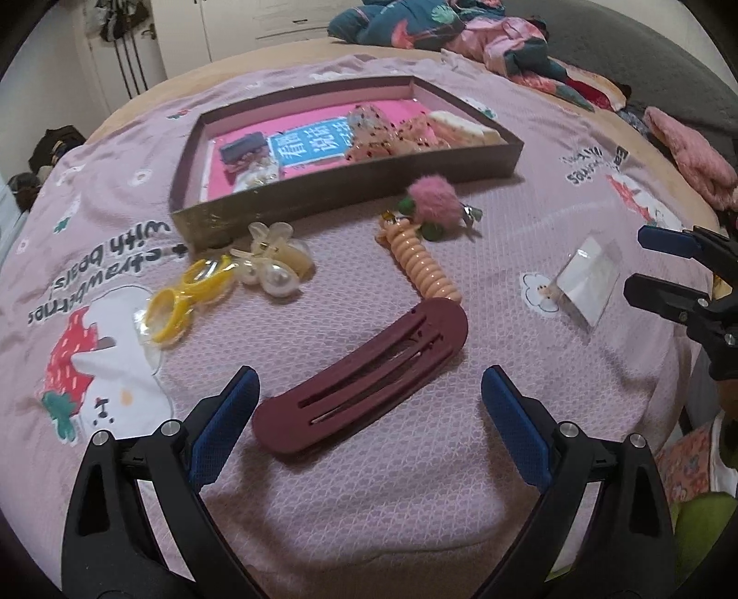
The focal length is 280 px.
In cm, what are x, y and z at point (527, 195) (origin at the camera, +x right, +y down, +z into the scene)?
(14.6, -9.0, 22.0)

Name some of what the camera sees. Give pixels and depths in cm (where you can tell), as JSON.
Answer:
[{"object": "long maroon hair clip", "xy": [365, 385], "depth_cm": 12.0}, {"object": "pink pompom charm", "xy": [436, 208], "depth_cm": 17.4}, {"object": "brown box", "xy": [351, 189], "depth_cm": 19.1}, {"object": "orange spiral tie", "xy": [422, 267]}]

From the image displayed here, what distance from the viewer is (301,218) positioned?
19.7 centimetres

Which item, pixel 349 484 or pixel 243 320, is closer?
pixel 349 484

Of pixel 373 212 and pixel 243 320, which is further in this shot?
pixel 373 212

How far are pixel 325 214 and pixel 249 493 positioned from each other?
0.182 metres

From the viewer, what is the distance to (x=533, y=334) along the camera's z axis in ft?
0.466

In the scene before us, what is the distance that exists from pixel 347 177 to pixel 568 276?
0.523 feet

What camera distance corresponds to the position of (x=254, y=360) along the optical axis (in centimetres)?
13.4

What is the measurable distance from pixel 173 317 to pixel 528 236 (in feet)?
0.812

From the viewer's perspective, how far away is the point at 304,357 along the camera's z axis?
0.447 feet

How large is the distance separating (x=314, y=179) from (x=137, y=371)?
0.542 ft

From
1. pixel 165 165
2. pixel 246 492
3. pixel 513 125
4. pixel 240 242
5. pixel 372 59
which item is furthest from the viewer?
pixel 372 59

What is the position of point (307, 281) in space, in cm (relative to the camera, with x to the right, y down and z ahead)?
(-3.6, -0.8, 16.6)

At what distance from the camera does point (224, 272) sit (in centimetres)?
15.4

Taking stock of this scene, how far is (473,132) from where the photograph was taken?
0.208m

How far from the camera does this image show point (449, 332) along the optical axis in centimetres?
12.9

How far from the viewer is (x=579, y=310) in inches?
5.43
